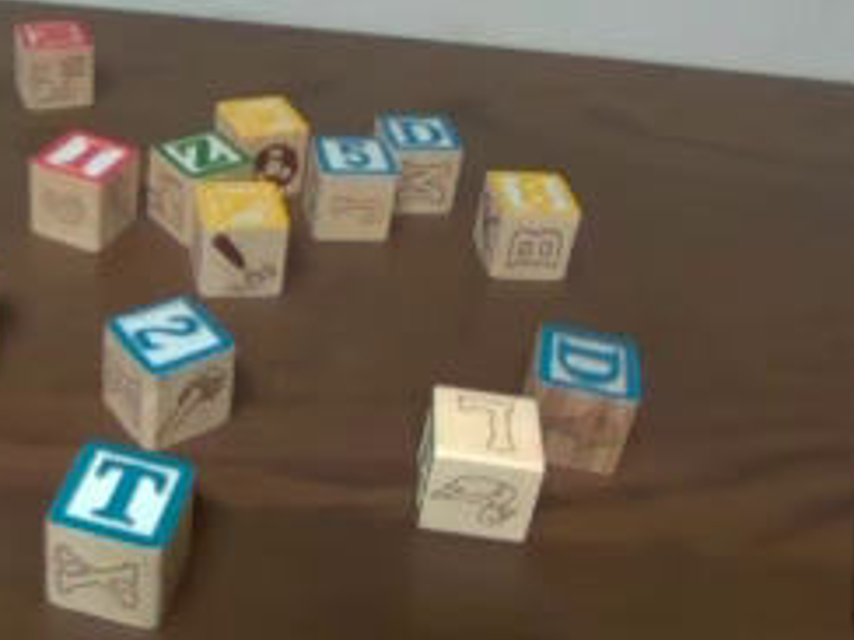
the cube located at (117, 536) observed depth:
10.7 in
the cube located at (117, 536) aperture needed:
1.3 in
